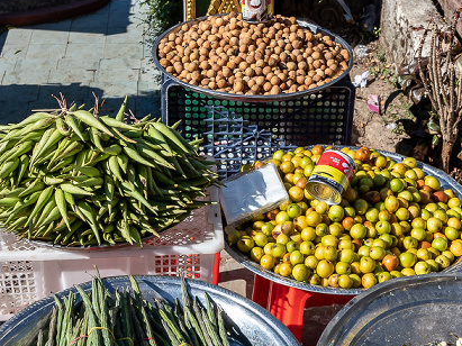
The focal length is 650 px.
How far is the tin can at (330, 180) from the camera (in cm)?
293.8
